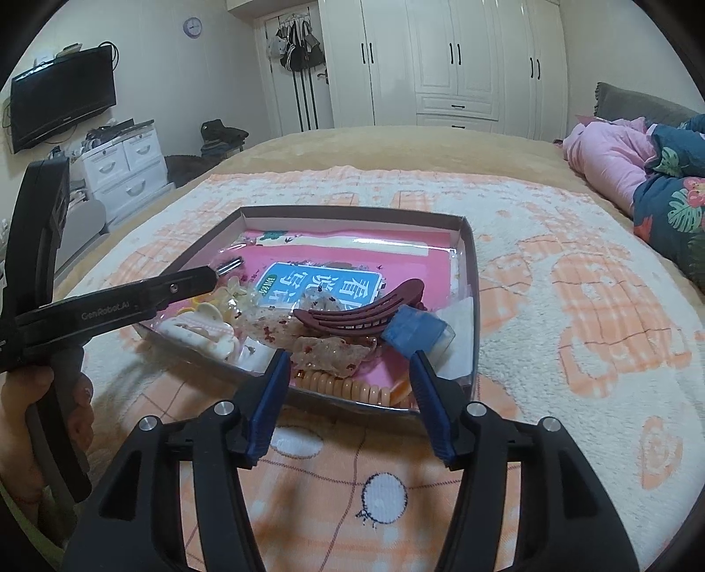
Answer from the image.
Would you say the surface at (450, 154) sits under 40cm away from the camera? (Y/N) N.
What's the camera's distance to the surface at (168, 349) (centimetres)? Somewhere near 18.9cm.
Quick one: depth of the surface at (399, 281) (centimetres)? Maybe 25.4cm.
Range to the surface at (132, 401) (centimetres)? Maybe 15.9cm.
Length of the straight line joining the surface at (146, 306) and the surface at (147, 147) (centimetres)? About 167.3cm.
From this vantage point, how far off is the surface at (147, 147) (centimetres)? Close to 107.8cm.
